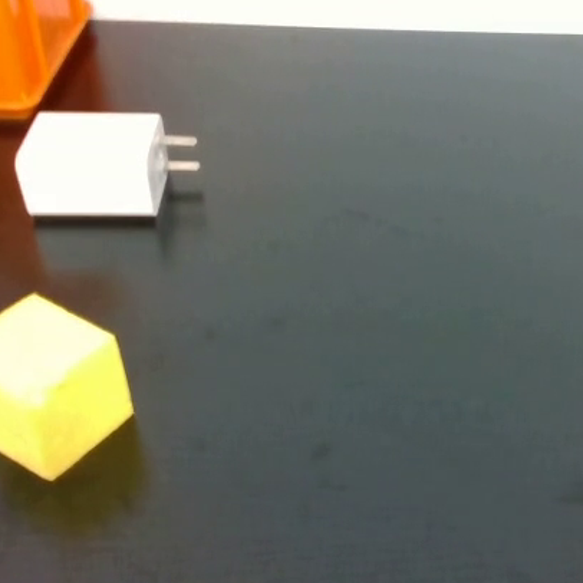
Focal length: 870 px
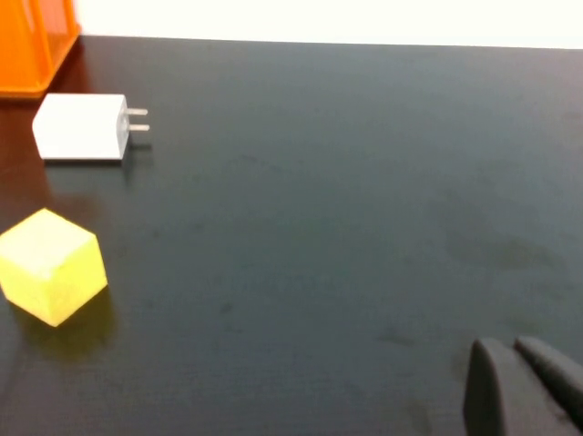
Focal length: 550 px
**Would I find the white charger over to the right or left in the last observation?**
Left

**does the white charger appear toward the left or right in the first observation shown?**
Left

